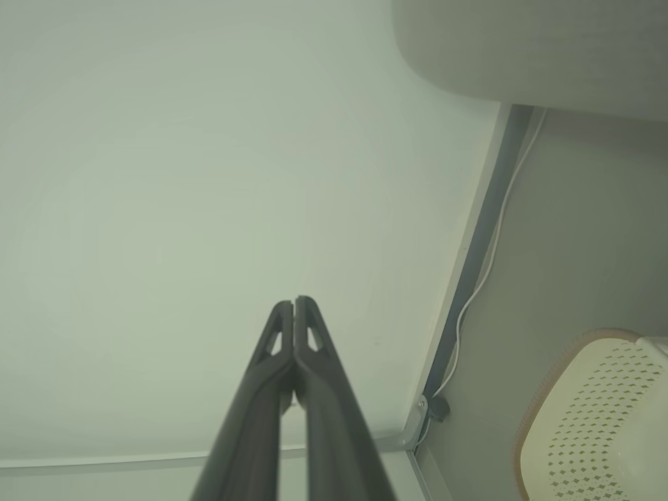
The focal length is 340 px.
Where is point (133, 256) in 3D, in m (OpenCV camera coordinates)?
(-0.394, 0.010, 0.632)

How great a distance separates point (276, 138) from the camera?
2.012 ft

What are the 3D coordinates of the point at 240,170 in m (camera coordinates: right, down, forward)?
(-0.172, -0.146, 0.620)

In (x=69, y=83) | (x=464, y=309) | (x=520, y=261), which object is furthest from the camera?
(x=464, y=309)

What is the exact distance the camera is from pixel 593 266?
0.571 m

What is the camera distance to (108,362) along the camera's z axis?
0.716 metres

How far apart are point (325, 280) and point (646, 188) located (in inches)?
20.93

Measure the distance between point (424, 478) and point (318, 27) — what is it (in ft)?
3.690

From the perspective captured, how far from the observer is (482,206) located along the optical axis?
76.8cm

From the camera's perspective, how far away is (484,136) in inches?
28.05

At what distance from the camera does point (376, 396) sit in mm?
980

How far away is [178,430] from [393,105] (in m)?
0.942

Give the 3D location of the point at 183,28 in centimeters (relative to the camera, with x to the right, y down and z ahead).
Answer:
(-22.7, -33.5, 51.0)

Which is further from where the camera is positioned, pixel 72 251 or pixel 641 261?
pixel 72 251

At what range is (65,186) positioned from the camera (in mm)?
549

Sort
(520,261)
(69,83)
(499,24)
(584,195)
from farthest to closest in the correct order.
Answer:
1. (520,261)
2. (584,195)
3. (69,83)
4. (499,24)

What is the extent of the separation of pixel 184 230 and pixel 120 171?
149mm

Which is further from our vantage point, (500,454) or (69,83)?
(500,454)

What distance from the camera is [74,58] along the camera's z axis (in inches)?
19.03

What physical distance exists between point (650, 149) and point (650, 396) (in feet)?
1.056

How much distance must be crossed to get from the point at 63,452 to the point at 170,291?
2.037 feet

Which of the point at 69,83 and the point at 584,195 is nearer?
the point at 69,83

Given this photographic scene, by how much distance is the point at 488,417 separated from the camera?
31.34 inches
